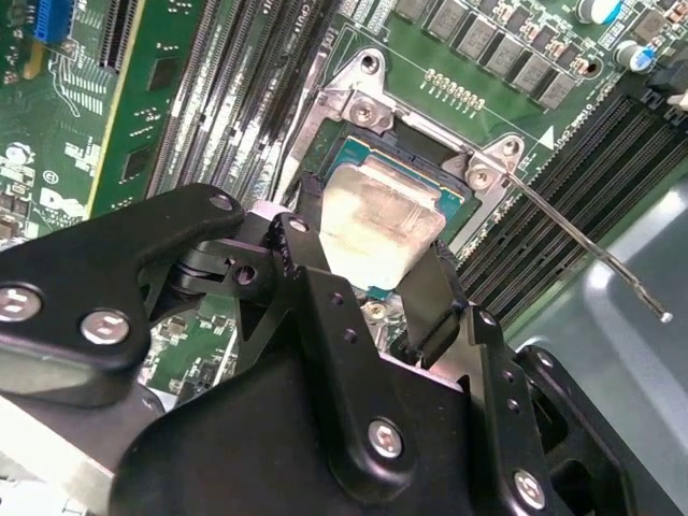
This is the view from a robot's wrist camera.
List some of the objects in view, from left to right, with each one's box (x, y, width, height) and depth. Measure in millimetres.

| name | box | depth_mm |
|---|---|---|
| green motherboard | [0, 0, 688, 398] | 112 |
| green RAM module | [89, 0, 114, 216] | 109 |
| black memory slot | [99, 0, 39, 73] | 116 |
| black memory slot | [458, 84, 230, 241] | 142 |
| cylindrical capacitor | [614, 40, 42, 33] | 122 |

